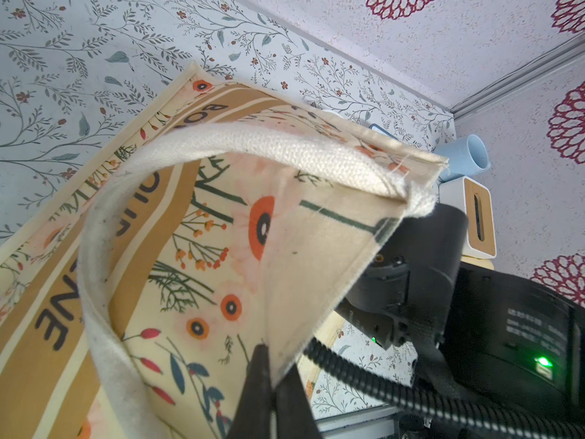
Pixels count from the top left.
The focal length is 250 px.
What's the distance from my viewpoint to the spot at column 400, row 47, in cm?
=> About 62.7 cm
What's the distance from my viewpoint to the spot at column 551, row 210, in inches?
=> About 25.7 in
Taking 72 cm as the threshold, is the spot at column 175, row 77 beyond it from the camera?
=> No
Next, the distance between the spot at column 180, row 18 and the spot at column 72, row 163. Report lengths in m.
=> About 0.287 m
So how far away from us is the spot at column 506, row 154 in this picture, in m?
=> About 0.747 m
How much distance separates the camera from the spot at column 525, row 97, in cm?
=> About 72.5 cm
